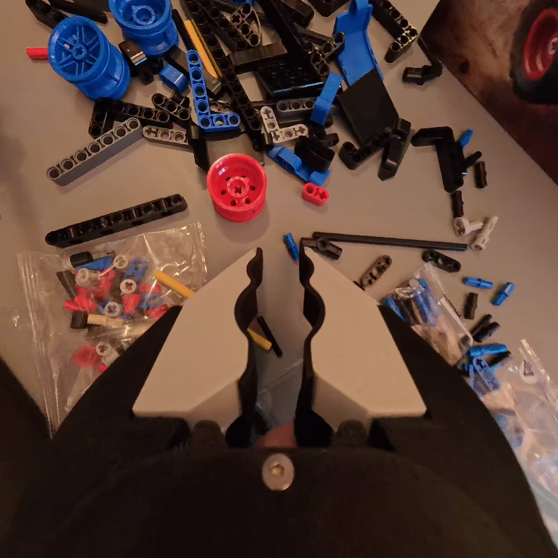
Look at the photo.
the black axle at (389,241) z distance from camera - 16 centimetres
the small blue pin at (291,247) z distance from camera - 16 centimetres
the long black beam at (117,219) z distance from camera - 15 centimetres
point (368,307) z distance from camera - 9 centimetres
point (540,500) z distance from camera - 16 centimetres
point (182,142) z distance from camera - 16 centimetres
